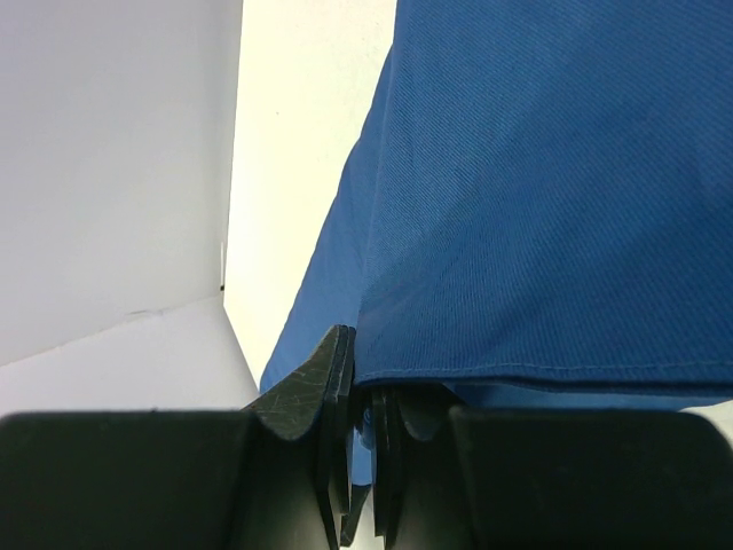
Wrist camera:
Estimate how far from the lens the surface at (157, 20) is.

423 millimetres

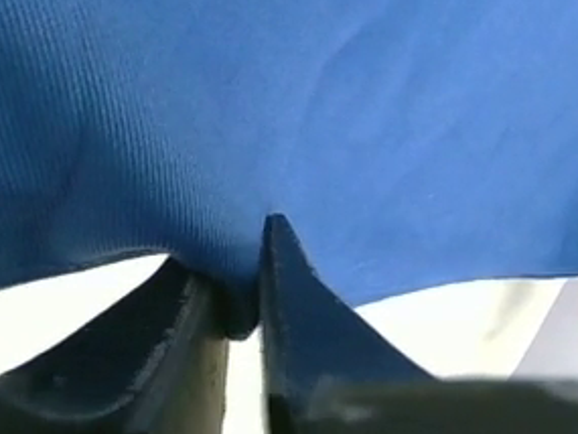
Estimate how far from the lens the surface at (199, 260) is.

125 millimetres

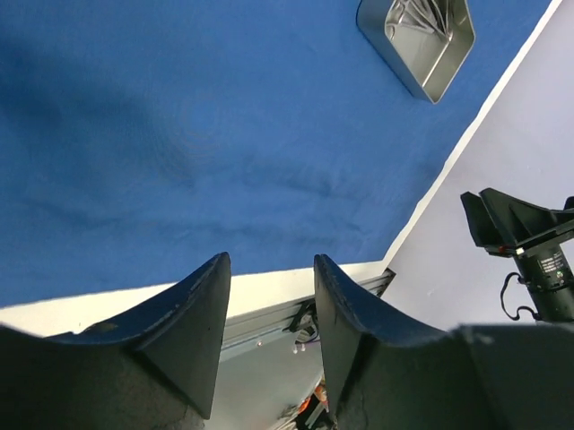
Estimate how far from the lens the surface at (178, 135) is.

231 millimetres

